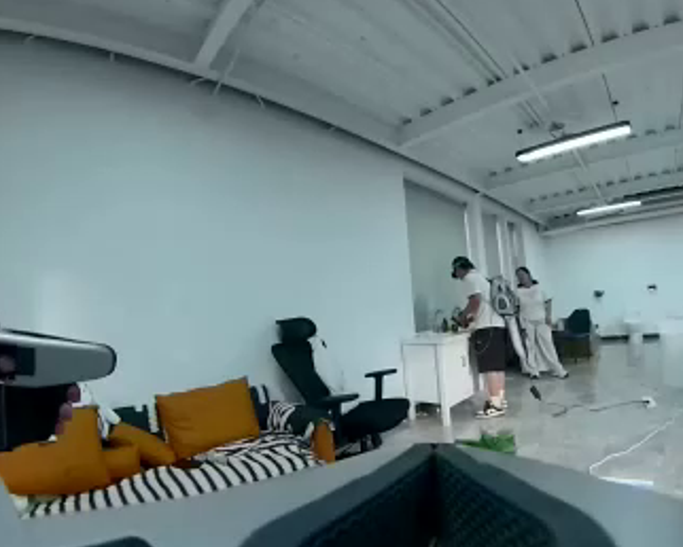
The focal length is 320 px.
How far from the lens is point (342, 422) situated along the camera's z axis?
5.812ft

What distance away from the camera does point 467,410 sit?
2.850m

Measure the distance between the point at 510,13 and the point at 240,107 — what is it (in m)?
1.980

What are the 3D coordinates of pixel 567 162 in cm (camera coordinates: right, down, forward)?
(280.7, -150.3, 330.7)

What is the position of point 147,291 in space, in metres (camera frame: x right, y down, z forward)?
(-1.114, 0.093, 1.800)

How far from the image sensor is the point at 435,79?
91.92 inches

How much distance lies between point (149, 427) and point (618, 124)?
4.099 meters

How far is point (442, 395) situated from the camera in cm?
260.2

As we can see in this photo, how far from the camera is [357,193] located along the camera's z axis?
2918 millimetres

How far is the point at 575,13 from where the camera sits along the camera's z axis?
1.387m

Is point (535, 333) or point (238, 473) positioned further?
point (535, 333)

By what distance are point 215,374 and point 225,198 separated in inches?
44.11

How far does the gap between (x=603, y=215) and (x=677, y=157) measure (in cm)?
156.1

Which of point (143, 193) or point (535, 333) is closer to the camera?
point (143, 193)

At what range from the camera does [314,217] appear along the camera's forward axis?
8.521 ft

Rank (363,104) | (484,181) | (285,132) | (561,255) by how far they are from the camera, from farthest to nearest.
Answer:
(561,255) > (484,181) > (363,104) > (285,132)

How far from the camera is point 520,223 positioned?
16.058ft

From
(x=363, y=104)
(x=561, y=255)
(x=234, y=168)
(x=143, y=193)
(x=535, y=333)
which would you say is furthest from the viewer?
(x=561, y=255)

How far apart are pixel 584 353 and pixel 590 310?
2.525 ft

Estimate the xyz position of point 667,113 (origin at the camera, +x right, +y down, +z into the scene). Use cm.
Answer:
(323.3, -179.2, 202.3)

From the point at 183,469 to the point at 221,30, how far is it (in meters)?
2.319

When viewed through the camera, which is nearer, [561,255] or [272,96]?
[272,96]

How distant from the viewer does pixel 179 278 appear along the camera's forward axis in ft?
6.310
